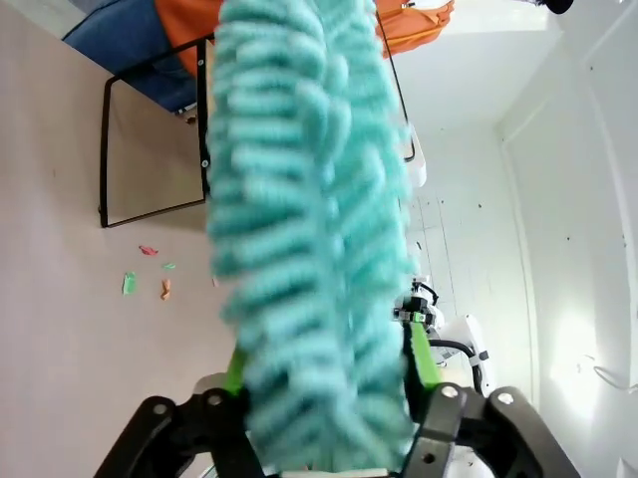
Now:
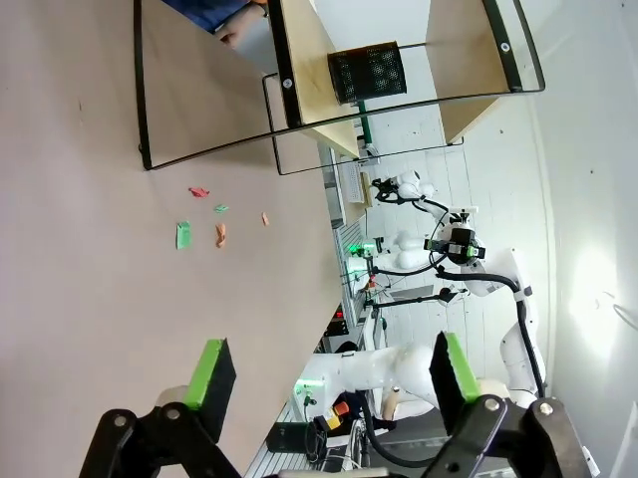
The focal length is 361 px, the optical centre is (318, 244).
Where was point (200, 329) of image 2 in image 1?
[138, 363]
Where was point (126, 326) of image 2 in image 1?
[72, 344]
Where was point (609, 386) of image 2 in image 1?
[594, 448]
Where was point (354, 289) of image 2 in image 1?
hidden
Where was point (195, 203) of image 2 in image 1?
[144, 260]
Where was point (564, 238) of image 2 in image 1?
[544, 307]
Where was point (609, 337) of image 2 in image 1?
[592, 399]
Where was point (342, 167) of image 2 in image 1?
hidden
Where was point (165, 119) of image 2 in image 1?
[124, 188]
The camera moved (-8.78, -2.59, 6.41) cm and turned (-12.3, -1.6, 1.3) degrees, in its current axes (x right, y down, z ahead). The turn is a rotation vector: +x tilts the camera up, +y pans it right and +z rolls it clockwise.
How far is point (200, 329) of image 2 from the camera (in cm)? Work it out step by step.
In image 1: (138, 363)
Lens distortion: too large to triangulate
Depth by eye ≈ 37.1 cm
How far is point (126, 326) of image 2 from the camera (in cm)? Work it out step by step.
In image 1: (72, 344)
Lens distortion: too large to triangulate
Depth by eye ≈ 26.5 cm
